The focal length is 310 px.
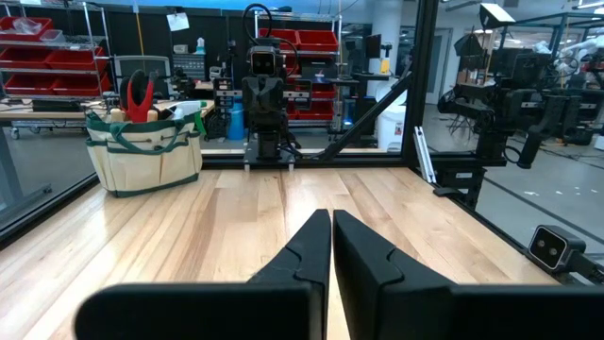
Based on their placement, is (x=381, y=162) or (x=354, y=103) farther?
(x=354, y=103)

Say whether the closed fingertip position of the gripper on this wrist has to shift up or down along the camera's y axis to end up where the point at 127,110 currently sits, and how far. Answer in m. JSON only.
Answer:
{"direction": "up", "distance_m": 0.138}

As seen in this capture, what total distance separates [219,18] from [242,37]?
40.4cm

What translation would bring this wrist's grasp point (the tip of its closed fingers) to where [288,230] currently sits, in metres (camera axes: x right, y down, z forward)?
(-0.035, 0.072, 0.369)

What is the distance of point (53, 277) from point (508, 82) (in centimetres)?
93.1

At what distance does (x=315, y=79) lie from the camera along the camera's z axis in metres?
4.246

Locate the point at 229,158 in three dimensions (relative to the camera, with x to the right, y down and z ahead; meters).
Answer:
(-0.194, -0.037, 0.792)

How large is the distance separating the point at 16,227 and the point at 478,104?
1041 mm

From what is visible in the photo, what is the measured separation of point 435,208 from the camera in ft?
1.869

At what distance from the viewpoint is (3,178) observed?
221.1 cm

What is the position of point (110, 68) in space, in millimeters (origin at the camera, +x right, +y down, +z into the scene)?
(-2680, -1441, 4185)

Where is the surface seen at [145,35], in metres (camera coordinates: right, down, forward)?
(-2.291, -1.979, 4.367)

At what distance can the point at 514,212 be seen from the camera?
2.479m

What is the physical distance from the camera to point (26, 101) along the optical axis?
206.8cm

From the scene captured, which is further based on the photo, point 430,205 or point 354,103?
point 354,103

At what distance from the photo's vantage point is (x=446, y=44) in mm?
4857

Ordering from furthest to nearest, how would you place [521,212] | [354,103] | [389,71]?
1. [354,103]
2. [389,71]
3. [521,212]

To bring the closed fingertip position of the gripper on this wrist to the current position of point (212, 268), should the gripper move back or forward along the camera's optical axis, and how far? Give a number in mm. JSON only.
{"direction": "forward", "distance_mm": 277}

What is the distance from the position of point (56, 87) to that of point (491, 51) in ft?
16.782

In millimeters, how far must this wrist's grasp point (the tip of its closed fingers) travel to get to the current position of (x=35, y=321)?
358

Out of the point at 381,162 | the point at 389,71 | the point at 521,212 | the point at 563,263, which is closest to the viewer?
the point at 563,263

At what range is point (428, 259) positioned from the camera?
415 mm

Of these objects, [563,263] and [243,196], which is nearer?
[563,263]

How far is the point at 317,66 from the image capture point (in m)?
4.414

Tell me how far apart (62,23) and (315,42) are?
3.487 meters

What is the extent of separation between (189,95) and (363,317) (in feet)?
10.468

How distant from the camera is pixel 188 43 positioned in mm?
4455
